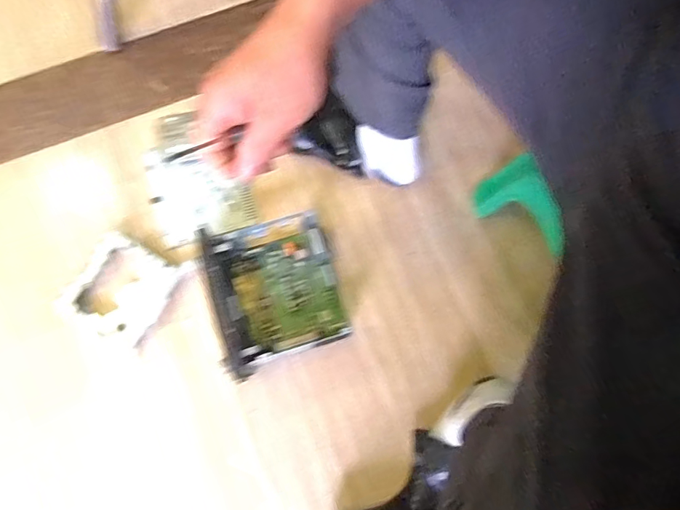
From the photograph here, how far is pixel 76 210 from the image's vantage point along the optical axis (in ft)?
2.482

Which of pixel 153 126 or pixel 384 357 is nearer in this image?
pixel 384 357

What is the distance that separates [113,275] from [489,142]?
64.9 centimetres

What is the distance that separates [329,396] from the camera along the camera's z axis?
68.5cm

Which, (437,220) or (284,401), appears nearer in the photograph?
(284,401)

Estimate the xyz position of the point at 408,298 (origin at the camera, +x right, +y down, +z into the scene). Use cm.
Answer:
(10.7, 6.9, 72.6)

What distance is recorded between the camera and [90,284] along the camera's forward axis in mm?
697

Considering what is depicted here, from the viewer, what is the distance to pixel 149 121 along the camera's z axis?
0.795m

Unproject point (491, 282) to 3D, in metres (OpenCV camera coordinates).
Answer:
(0.240, 0.044, 0.735)

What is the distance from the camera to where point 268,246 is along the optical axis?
2.343ft

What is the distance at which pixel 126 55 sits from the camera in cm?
81.7

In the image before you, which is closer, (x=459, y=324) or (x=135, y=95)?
(x=459, y=324)

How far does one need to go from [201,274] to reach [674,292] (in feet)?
1.859

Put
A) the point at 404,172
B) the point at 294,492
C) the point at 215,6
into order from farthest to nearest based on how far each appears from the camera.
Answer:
the point at 215,6 → the point at 404,172 → the point at 294,492

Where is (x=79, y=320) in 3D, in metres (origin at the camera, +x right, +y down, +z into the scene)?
(-0.396, 0.100, 0.695)

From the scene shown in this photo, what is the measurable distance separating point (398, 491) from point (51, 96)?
0.852 metres

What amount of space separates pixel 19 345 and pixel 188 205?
0.349m

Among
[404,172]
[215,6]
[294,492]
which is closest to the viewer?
[294,492]

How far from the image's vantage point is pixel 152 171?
0.765 m

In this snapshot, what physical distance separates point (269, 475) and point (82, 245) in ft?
1.555

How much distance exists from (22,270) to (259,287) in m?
0.389

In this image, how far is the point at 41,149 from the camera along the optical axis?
767mm

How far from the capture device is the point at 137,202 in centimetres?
76.7
